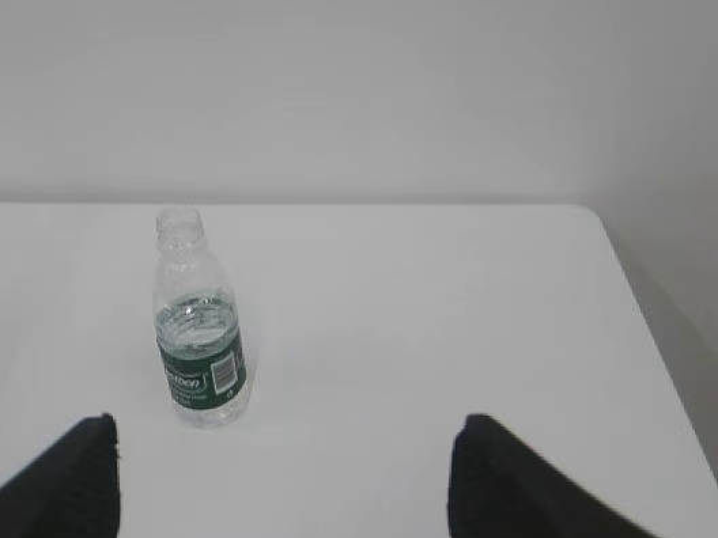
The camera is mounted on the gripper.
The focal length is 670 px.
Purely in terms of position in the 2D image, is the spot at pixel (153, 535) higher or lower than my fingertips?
In the 2D image, the spot at pixel (153, 535) appears lower than the fingertips.
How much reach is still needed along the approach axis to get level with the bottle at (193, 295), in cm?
Only counting the approach direction, the bottle at (193, 295) is forward of the fingertip plane by 32.6 cm.
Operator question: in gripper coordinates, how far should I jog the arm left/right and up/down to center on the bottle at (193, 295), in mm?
In gripper coordinates, pointing the fingers straight at the bottle at (193, 295) calls for a shift of 54 mm to the left and 115 mm down.
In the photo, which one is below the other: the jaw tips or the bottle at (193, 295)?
The jaw tips appear below the bottle at (193, 295) in the photo.
